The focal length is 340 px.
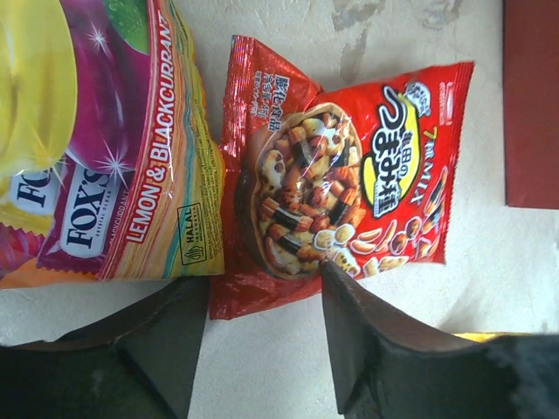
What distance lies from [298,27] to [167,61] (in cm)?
8.9

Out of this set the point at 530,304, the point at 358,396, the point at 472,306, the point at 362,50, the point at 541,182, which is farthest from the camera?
the point at 530,304

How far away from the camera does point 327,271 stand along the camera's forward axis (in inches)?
5.22

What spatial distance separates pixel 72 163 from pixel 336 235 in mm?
97

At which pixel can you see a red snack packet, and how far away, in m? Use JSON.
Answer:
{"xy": [366, 175], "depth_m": 0.141}

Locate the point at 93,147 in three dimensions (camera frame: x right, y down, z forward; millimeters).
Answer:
(-51, -18, 91)

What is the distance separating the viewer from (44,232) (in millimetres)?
87

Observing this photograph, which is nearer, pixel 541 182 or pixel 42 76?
pixel 42 76

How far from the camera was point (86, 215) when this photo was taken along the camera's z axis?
91 millimetres

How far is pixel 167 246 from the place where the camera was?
0.105m

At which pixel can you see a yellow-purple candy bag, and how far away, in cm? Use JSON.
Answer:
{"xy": [113, 148], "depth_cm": 9.4}

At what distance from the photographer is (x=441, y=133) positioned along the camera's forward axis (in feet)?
0.530

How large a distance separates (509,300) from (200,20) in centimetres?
31.5

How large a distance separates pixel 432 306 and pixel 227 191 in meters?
0.184

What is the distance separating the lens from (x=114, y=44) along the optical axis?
93 mm

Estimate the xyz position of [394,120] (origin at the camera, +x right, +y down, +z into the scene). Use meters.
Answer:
(0.047, -0.039, 0.143)

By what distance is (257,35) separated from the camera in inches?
6.12

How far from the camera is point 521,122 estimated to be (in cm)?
24.5
